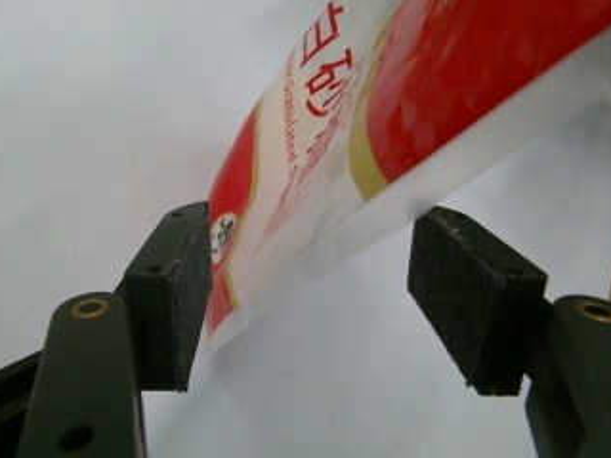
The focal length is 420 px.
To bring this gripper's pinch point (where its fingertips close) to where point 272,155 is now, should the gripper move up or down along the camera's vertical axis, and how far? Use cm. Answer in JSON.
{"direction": "up", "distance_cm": 2.9}

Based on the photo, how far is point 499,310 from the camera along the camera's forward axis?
7.6 cm

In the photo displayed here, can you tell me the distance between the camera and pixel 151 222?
20.2 cm

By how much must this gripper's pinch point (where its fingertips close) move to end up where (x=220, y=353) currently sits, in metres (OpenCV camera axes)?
(-0.040, 0.056, 0.076)

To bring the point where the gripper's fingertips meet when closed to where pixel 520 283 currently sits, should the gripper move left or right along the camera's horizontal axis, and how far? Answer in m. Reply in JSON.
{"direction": "right", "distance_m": 0.036}

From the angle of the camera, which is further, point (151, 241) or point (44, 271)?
point (44, 271)

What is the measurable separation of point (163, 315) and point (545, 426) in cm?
6.6

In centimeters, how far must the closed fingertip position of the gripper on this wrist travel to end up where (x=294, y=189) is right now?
1.9

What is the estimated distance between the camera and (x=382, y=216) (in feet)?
0.28

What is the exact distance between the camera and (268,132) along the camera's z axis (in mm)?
159

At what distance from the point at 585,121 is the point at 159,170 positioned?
0.42 m

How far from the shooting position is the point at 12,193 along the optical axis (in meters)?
0.18

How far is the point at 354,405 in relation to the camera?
0.21 metres

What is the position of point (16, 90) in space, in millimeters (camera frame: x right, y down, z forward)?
(-150, -72, 201)

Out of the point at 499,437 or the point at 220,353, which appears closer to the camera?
the point at 220,353

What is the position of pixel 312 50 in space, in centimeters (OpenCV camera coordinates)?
(0.2, -6.3, 14.6)

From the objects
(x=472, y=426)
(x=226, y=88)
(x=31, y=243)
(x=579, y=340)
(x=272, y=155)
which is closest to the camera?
(x=579, y=340)

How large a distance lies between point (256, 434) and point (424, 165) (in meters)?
0.15

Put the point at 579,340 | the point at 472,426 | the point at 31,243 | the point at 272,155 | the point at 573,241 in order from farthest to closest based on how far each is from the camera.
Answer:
the point at 573,241 → the point at 472,426 → the point at 31,243 → the point at 272,155 → the point at 579,340

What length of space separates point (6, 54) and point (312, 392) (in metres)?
0.24

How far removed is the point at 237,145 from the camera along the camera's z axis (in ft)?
0.59

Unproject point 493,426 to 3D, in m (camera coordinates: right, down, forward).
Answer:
(0.103, 0.109, 0.237)

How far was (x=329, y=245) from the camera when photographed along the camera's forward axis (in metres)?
0.10

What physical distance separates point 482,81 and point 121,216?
17.7cm

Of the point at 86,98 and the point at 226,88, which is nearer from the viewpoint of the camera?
the point at 86,98

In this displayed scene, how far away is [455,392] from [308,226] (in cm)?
18.2

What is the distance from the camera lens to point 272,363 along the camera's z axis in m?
0.20
